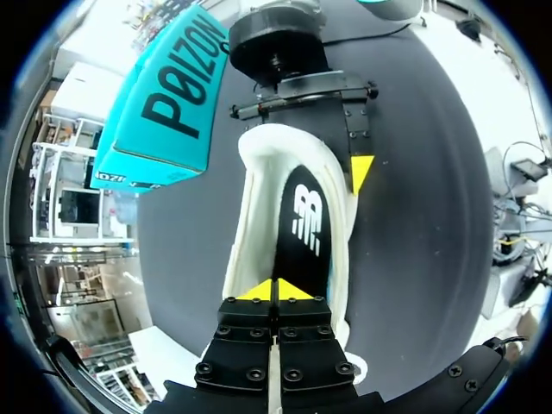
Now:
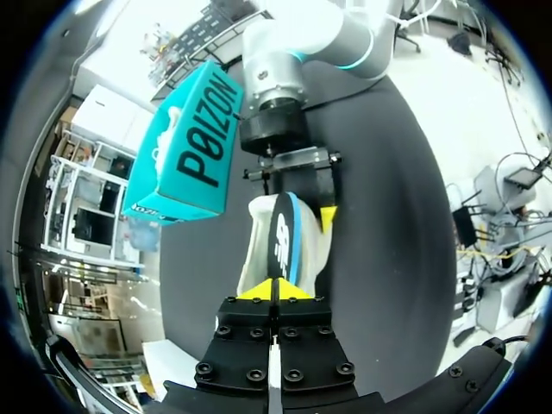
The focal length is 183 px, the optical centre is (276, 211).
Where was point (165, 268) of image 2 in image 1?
[144, 245]
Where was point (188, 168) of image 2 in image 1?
[158, 114]
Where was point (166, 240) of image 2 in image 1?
[143, 210]
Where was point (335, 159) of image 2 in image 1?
[369, 90]
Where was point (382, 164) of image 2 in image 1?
[417, 112]
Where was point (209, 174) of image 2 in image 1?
[186, 122]
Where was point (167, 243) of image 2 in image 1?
[145, 214]
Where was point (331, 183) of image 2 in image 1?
[365, 122]
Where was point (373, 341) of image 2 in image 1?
[401, 334]
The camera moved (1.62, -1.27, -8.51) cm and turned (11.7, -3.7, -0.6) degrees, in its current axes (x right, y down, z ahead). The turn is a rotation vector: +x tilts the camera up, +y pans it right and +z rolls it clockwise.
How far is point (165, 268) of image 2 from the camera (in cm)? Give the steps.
Match in image 1: (144, 245)
Lens distortion: too large to triangulate
Depth ≈ 45.6 cm
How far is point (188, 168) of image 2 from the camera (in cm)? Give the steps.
Match in image 1: (158, 114)
Lens distortion: too large to triangulate
Depth ≈ 29.7 cm
